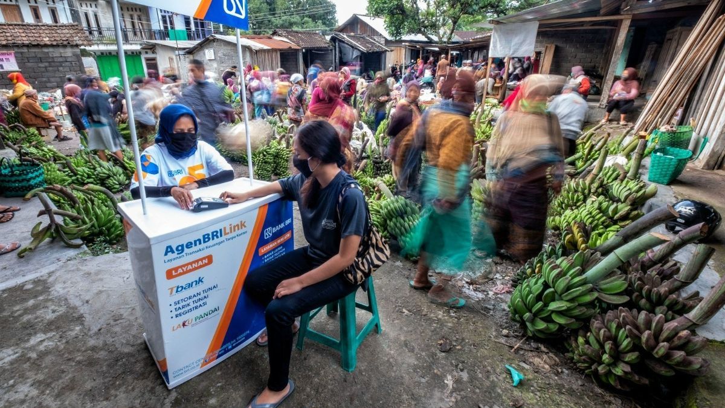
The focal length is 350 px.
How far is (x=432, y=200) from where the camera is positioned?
3.05 metres

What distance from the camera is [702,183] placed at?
495 cm

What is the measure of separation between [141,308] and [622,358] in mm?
3073

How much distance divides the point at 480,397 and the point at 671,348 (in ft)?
3.91

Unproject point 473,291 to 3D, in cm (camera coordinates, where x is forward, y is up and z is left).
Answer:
(357, -88, -112)

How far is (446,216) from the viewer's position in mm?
3002

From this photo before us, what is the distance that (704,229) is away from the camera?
203 centimetres

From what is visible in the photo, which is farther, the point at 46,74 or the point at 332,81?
the point at 46,74

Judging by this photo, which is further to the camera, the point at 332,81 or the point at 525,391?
the point at 332,81

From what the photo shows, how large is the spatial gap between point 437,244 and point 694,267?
1.75 meters

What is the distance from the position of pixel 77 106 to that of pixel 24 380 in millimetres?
7415

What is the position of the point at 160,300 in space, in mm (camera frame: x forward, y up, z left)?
(1861, -510, 1066)

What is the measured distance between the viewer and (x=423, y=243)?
126 inches

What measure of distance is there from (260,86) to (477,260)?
893 centimetres

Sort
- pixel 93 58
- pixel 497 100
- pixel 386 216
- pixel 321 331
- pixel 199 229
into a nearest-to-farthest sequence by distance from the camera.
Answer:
1. pixel 199 229
2. pixel 321 331
3. pixel 386 216
4. pixel 497 100
5. pixel 93 58

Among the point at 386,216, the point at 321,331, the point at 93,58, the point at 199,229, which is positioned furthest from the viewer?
the point at 93,58

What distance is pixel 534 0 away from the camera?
22891 mm

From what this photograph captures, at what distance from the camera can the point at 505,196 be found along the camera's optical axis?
332cm

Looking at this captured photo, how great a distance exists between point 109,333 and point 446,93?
11.3 feet

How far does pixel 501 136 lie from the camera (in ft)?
11.2

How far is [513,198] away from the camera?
10.7ft

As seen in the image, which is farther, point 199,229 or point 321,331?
point 321,331

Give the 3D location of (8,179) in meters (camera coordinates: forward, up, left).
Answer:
(5.04, 0.35, 5.05)
